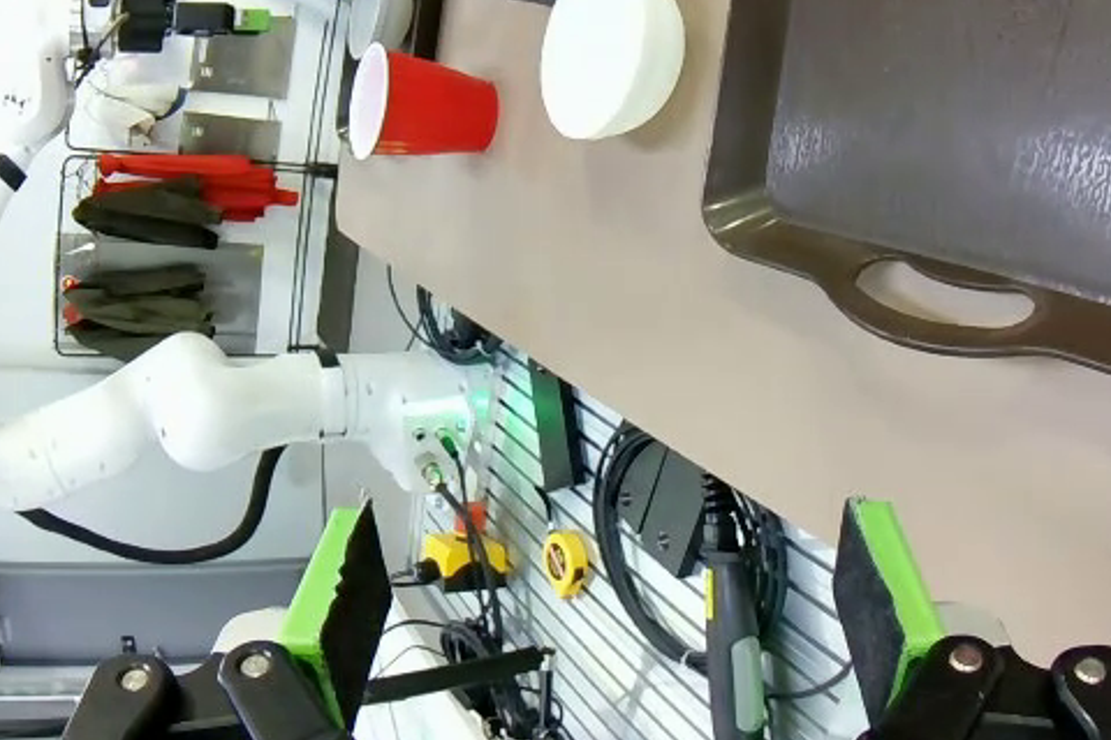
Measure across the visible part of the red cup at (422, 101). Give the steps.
Physical size ~ 7.7 cm
Opposite edges: (422, 61), (422, 153)
Apparent size = 153 - 61 = 92 px
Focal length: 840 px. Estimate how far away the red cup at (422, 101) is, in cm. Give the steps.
Depth = focal length * physical size / apparent size = 840 * 7.7 / 92 = 70.3 cm
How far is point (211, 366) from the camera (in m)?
0.909
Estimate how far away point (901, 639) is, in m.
0.100
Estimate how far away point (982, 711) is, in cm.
8.4
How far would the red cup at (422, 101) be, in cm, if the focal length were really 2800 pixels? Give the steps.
Depth = focal length * physical size / apparent size = 2800 * 7.7 / 92 = 234.3 cm
